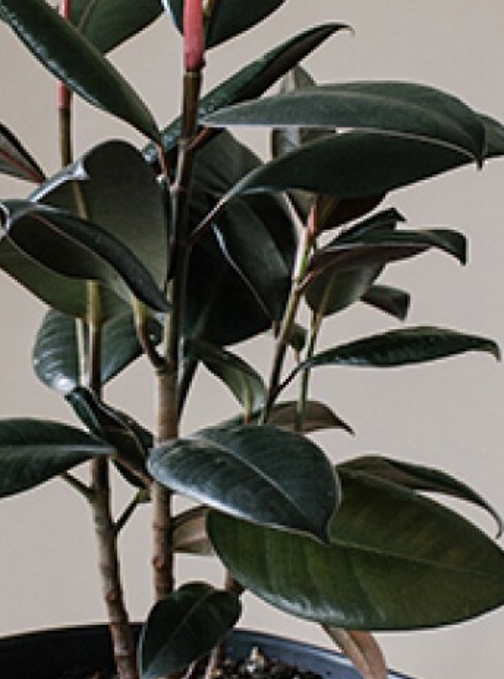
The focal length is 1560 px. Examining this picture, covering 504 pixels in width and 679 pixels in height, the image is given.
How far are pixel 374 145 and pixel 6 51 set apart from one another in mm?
1672

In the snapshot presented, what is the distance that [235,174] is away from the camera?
29.4 inches

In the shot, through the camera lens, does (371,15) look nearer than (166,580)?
No

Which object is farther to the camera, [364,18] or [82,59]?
[364,18]

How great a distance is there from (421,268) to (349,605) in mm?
1709

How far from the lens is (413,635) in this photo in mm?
2192

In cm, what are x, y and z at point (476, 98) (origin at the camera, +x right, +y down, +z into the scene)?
(32, -35, 231)

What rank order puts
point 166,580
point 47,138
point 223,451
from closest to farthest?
point 223,451, point 166,580, point 47,138

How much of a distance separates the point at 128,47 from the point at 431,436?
713 mm

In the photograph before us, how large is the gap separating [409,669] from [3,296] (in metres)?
0.80

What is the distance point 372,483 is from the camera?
2.14 feet

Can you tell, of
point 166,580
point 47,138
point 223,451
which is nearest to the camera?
point 223,451

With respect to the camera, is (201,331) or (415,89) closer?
(415,89)

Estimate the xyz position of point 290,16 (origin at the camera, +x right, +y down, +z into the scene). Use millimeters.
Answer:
(55, -463, 2288)

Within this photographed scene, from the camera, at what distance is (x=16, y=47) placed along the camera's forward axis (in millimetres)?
2221

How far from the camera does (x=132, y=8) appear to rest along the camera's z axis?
79 centimetres

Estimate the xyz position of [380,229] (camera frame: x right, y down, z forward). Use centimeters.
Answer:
(6, -5, 70)

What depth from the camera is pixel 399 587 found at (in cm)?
61

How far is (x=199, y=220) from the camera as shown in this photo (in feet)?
2.39

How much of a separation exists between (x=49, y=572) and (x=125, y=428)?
1.60 metres

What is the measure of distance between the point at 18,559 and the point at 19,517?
6 centimetres

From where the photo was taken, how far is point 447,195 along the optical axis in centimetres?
229

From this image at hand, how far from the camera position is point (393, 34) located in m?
2.29
